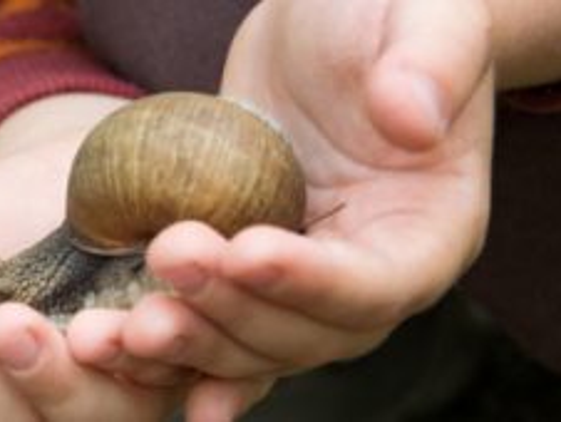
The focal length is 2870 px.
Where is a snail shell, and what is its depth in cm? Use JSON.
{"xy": [179, 172], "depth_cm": 49.2}
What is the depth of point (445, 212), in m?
0.457
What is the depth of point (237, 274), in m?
0.433
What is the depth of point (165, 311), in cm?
45.3
